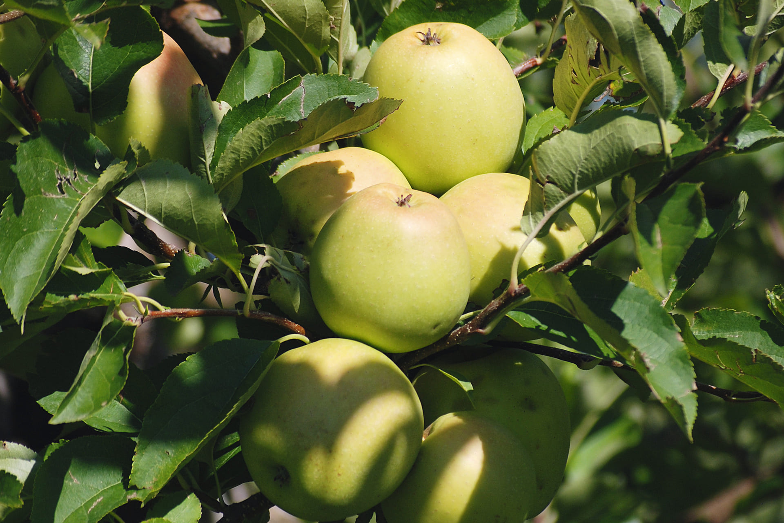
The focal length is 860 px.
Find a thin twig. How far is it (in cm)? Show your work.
Pixel: (226, 314)
Edge pixels: (139, 317), (304, 328)
Span in pixels = √((304 − 139)² + (328 − 317)²) = 165 px
Physical span ≈ 7.2 cm
Depth = focal length × physical span ÷ span in pixels = 860 × 7.2 ÷ 165 = 37.5 cm
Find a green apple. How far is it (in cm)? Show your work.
Pixel: (445, 105)
Edge pixels: (420, 23), (469, 175)
Span in pixels = √((469 − 420)² + (175 − 23)²) = 160 px
Physical span ≈ 7.8 cm
Depth = focal length × physical span ÷ span in pixels = 860 × 7.8 ÷ 160 = 41.9 cm
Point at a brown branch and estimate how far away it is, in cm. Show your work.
Pixel: (619, 365)
Edge pixels: (488, 343), (772, 400)
Span in pixels = √((772 − 488)² + (400 − 343)²) = 290 px
Physical span ≈ 14.1 cm
Depth = focal length × physical span ÷ span in pixels = 860 × 14.1 ÷ 290 = 41.8 cm
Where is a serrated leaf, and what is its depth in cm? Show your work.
Pixel: (628, 331)
Edge pixels: (539, 272), (696, 396)
Span in pixels = √((696 − 539)² + (396 − 272)²) = 200 px
Physical span ≈ 7.7 cm
Depth = focal length × physical span ÷ span in pixels = 860 × 7.7 ÷ 200 = 33.1 cm
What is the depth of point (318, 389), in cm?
35.4
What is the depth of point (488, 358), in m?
0.427
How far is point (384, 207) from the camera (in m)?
0.373
